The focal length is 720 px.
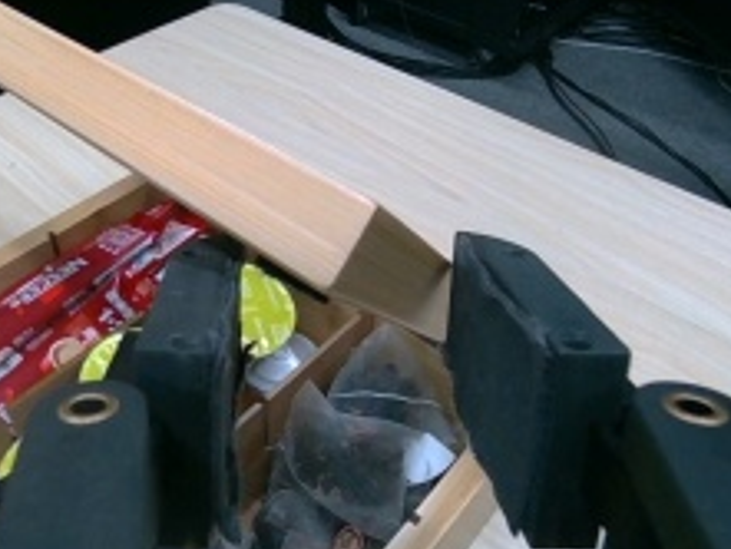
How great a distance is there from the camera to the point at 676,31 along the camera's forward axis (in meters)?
2.109

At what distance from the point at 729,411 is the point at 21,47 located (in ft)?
0.350

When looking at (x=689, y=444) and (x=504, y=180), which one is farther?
(x=504, y=180)

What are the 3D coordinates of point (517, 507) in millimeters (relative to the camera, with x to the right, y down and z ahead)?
(16, 25, 80)

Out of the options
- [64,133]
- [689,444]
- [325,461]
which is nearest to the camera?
[689,444]

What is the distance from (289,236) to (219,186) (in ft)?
0.039

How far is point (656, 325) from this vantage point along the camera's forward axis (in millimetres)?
424

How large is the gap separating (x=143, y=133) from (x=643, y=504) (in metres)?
0.071

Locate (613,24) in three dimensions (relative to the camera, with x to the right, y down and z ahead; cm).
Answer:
(70.7, -72.2, 212.6)

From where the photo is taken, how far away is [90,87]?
0.317ft

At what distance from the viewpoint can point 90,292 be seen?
0.973 feet

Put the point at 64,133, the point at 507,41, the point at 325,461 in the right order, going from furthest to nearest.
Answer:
the point at 507,41, the point at 64,133, the point at 325,461

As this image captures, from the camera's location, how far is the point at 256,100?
1.833 feet

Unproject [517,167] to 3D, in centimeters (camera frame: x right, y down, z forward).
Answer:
(10.6, -7.7, 52.4)

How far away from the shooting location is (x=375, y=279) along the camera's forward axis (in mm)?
91

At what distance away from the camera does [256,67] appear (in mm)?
596

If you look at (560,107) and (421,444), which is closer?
(421,444)

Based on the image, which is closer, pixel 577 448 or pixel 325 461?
pixel 577 448

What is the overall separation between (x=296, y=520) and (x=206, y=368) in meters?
0.219

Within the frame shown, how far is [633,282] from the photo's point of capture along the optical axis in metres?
0.449

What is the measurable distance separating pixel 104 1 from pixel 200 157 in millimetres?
1399

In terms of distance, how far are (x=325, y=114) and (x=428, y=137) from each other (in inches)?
3.19

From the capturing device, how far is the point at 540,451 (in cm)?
7.6
